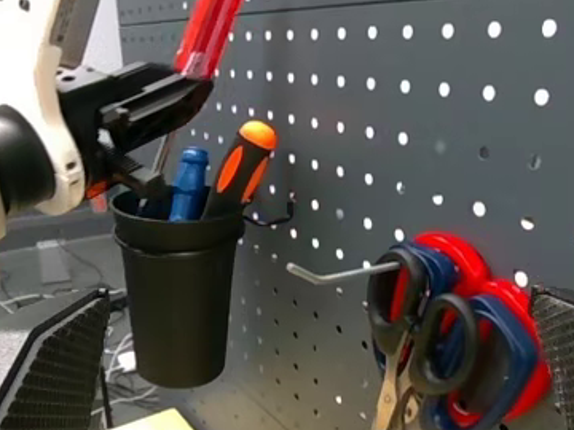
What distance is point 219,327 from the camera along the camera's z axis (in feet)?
1.316

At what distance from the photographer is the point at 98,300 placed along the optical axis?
0.321 ft

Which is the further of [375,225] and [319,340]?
[319,340]

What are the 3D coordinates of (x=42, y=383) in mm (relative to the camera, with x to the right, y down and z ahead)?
(-30, 21, 74)

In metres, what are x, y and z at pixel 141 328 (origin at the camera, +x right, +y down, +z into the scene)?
(-0.092, 0.072, 0.390)

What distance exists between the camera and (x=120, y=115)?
0.310 metres

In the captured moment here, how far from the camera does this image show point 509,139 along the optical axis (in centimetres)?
23.7

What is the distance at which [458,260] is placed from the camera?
263 mm

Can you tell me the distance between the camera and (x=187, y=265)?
14.33 inches

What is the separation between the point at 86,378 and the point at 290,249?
0.304 metres

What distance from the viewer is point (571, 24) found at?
209 mm

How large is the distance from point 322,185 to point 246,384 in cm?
22.8

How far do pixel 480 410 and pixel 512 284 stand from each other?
5.5 centimetres

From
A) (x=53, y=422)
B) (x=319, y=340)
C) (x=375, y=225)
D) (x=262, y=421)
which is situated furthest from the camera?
(x=262, y=421)

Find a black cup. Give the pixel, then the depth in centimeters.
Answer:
[176, 289], 37.0 centimeters

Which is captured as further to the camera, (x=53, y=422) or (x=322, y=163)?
(x=322, y=163)

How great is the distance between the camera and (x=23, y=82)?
0.271 m

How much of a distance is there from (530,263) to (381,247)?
0.088 meters
